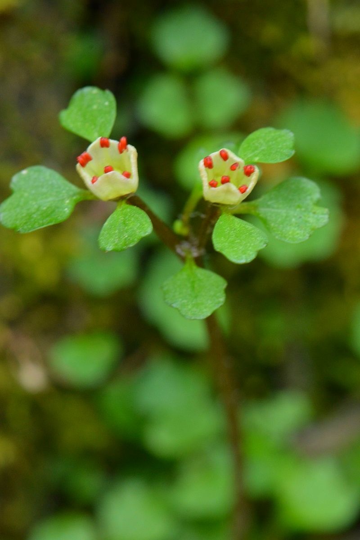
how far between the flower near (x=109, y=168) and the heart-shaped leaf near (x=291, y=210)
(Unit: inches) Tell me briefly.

roughly 0.6 inches

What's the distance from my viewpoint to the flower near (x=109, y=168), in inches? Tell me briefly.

Roughly 2.4 inches from the viewpoint.

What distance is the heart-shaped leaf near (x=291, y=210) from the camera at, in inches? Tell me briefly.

Depth: 2.5 inches.

